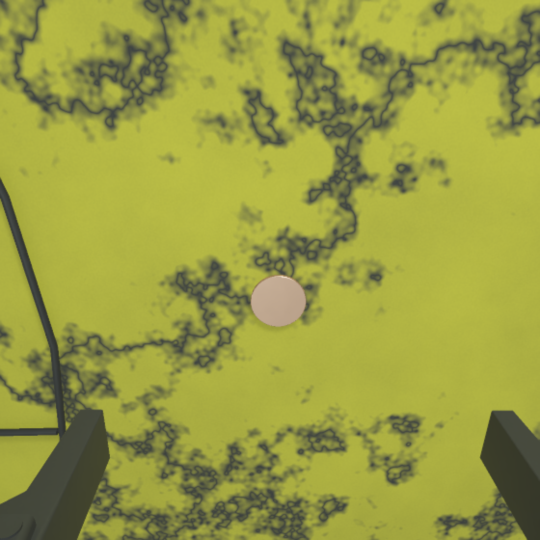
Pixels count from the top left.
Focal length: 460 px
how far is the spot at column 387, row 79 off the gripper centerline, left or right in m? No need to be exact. Right by 0.03 metres
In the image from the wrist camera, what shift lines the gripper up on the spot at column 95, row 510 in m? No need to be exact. Left by 0.09 metres and down by 0.11 metres
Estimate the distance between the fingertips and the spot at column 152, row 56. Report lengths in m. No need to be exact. 0.13 metres
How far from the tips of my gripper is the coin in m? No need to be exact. 0.07 metres
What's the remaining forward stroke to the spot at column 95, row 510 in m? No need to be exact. 0.07 metres
